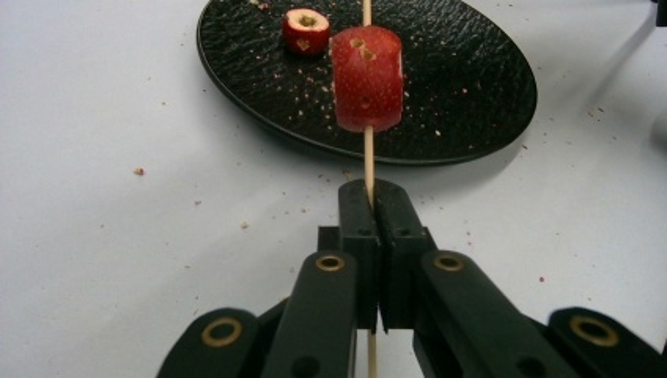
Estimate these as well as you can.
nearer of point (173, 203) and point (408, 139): point (173, 203)
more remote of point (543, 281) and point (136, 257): point (543, 281)
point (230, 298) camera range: 12.8 cm
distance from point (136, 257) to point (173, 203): 2.7 cm
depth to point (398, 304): 7.7 cm
